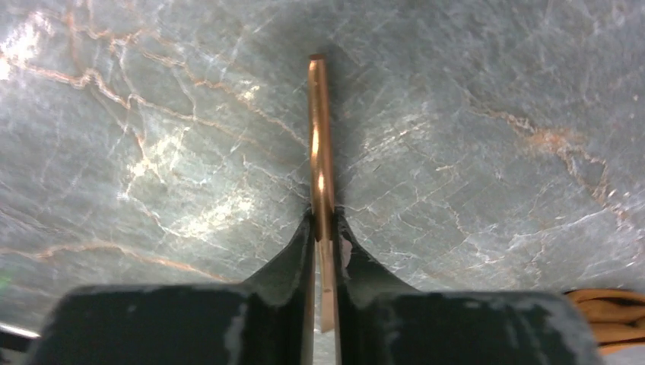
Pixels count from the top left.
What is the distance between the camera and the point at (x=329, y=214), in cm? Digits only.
13.5
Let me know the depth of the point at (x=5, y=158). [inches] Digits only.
4.6
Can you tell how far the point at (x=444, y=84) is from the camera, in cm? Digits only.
10.1
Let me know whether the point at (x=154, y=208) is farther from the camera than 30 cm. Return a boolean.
false
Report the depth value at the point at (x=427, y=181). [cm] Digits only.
13.1
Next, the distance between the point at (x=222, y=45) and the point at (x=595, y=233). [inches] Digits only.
7.4
